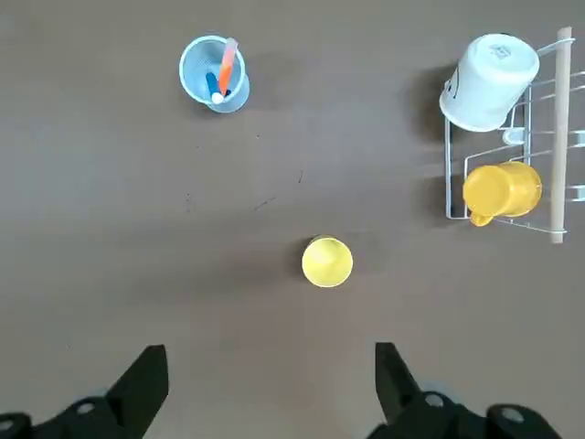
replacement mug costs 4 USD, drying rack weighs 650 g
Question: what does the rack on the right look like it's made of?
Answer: White metal wire, pale wood-like bar

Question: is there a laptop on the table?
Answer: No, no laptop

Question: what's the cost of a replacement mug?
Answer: A replacement mug costs 4 USD.

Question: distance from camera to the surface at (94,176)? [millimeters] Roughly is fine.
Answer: 600

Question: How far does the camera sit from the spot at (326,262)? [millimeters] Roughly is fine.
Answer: 543

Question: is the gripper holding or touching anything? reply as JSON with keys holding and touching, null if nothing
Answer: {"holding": null, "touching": null}

